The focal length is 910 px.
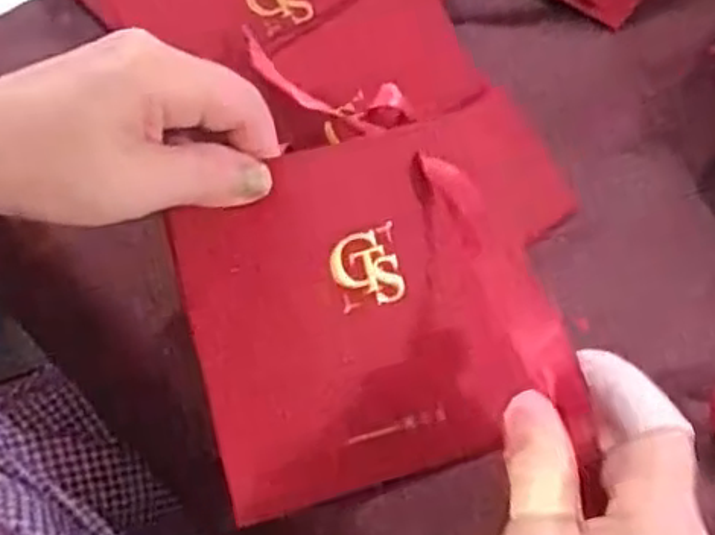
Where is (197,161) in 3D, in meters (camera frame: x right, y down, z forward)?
(-0.056, -0.037, 0.322)

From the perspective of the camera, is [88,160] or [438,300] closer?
[88,160]

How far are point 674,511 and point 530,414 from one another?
0.189 ft

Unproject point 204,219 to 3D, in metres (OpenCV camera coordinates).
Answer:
(-0.057, -0.018, 0.343)

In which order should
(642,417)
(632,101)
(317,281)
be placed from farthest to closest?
(632,101) > (317,281) > (642,417)

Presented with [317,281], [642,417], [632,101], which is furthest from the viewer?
[632,101]

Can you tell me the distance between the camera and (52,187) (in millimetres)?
305

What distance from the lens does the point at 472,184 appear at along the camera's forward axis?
35.9cm

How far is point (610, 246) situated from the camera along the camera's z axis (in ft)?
1.411

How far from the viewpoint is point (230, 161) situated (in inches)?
13.05

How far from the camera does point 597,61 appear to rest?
46.3cm

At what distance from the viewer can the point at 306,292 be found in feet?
1.172

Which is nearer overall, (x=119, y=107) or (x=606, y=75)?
(x=119, y=107)

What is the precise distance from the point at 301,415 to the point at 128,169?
0.403ft

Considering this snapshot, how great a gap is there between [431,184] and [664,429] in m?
0.125

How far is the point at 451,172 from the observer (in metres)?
0.354

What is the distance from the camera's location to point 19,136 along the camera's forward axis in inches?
11.78

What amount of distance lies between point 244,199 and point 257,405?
0.085 meters

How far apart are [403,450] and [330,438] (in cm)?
3.1

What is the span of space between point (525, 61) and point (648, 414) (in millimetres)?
214

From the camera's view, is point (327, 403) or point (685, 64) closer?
point (327, 403)

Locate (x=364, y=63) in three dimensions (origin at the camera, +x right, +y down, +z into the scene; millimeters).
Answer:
(3, -96, 424)

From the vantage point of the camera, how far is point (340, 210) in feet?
1.154
